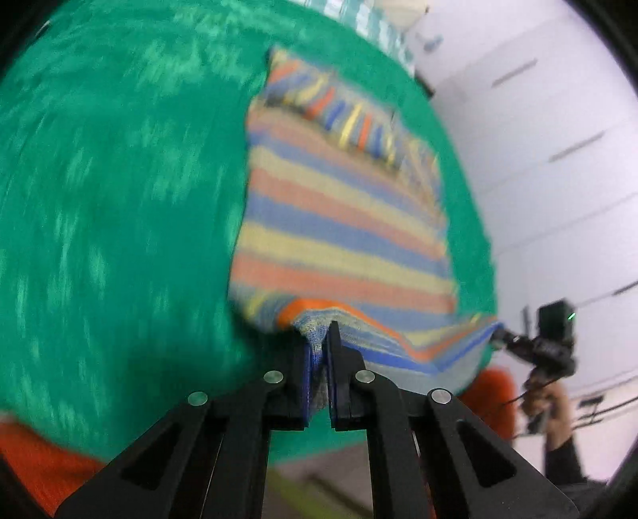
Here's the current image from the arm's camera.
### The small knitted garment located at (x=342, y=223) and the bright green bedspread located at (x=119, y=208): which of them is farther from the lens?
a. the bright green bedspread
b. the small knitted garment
b

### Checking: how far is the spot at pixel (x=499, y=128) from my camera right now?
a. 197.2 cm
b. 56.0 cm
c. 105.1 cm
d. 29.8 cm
c

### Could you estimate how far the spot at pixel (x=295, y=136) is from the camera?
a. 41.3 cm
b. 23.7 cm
b

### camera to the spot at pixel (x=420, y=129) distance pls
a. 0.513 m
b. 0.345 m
a

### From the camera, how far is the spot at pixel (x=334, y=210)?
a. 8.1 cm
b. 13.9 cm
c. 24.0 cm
c

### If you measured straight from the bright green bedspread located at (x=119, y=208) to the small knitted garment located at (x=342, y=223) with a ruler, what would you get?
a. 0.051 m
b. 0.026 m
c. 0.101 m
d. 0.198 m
d

